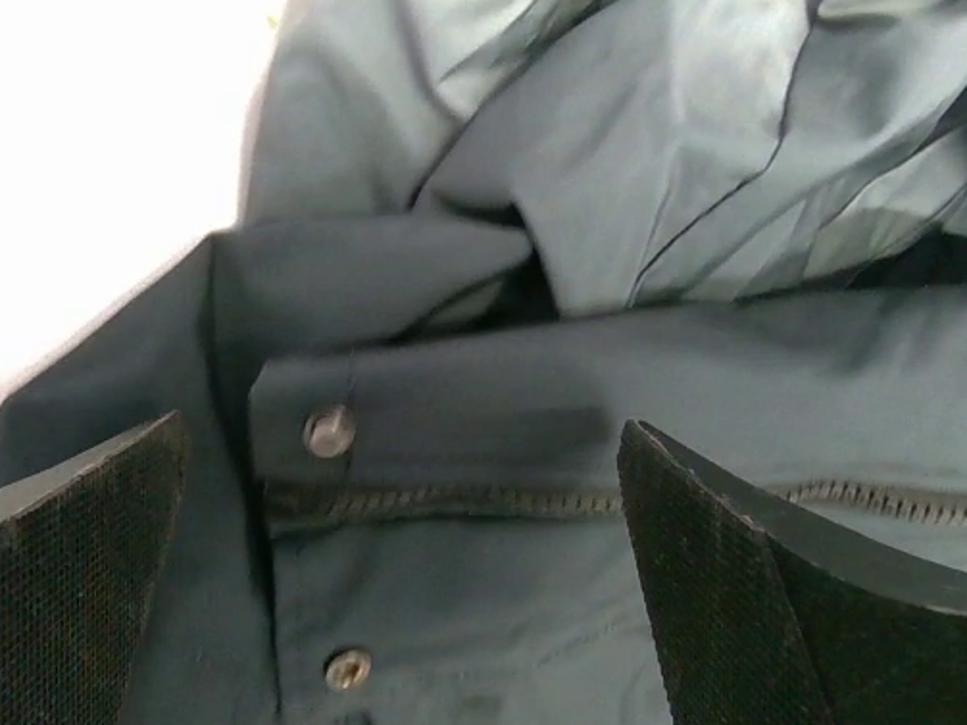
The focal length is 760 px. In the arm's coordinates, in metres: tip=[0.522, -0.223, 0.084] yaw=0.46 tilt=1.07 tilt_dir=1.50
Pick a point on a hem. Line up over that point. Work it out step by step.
Hem: at (471, 616)
Where the gripper would land: (380, 429)
Error right in the image ≈ 0.022 m
Error up in the image ≈ -0.043 m
Image right, in the arm's axes = (cos(yaw), sin(yaw)) = (cos(0.46), sin(0.46)) = (0.896, 0.444)
Image up, in the arm's axes = (-sin(yaw), cos(yaw)) = (-0.444, 0.896)
Move = error right × image right + error up × image up = 0.022 × (0.896, 0.444) + (-0.043) × (-0.444, 0.896) = (0.039, -0.029) m
Target = tip + move = (0.522, -0.223) + (0.039, -0.029) = (0.561, -0.252) m
Distance to move = √(0.039² + (-0.029)²) = 0.049 m
Lined up to begin with (within 0.02 m)? 0.049 ≥ 0.02, so no
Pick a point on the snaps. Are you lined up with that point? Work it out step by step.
Snaps: at (327, 431)
Where the gripper would land: (380, 429)
Error right in the image ≈ -0.010 m
Error up in the image ≈ 0.000 m
Image right, in the arm's axes = (cos(yaw), sin(yaw)) = (cos(0.46), sin(0.46)) = (0.896, 0.444)
Image up, in the arm's axes = (-sin(yaw), cos(yaw)) = (-0.444, 0.896)
Move = error right × image right + error up × image up = -0.010 × (0.896, 0.444) + 0.000 × (-0.444, 0.896) = (-0.009, -0.004) m
Target = tip + move = (0.522, -0.223) + (-0.009, -0.004) = (0.513, -0.227) m
Distance to move = √((-0.009)² + (-0.004)²) = 0.010 m
Lined up (within 0.02 m)? 0.010 < 0.02, so yes
